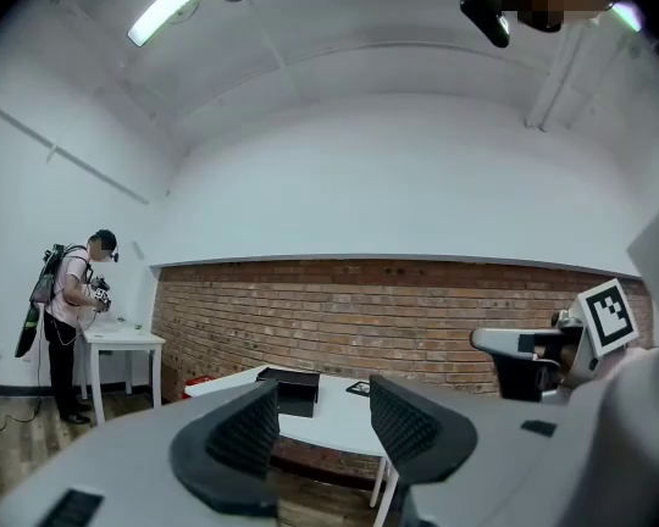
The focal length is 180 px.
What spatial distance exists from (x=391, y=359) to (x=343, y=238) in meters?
0.710

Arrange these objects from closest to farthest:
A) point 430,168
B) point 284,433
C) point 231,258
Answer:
1. point 284,433
2. point 430,168
3. point 231,258

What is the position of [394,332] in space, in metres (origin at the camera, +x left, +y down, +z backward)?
(-0.357, 0.369, -0.924)

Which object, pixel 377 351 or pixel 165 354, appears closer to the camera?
pixel 377 351

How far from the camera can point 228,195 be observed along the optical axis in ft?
4.605

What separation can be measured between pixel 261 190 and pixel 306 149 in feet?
1.568

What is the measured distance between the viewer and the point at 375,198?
1051 mm

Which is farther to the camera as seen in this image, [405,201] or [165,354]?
[165,354]

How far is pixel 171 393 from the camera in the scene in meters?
1.126

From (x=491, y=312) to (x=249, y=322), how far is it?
4.925 feet

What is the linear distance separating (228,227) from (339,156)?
0.954 metres

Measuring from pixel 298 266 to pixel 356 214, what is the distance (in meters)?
0.493

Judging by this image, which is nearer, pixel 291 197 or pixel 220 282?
pixel 291 197

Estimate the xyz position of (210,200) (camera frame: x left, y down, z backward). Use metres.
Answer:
(1.062, -0.591, -1.463)

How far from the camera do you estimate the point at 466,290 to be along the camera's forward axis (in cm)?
89.6

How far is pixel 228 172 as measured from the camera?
1522 millimetres

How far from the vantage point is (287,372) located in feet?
2.301

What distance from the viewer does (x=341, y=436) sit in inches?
14.50

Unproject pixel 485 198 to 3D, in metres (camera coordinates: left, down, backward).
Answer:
(-0.913, -0.407, -0.891)

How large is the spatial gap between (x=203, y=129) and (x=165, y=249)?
159.9cm

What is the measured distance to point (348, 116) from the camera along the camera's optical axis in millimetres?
1369

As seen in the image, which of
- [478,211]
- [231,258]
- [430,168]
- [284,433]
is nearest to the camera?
[284,433]

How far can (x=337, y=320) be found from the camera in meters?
1.020
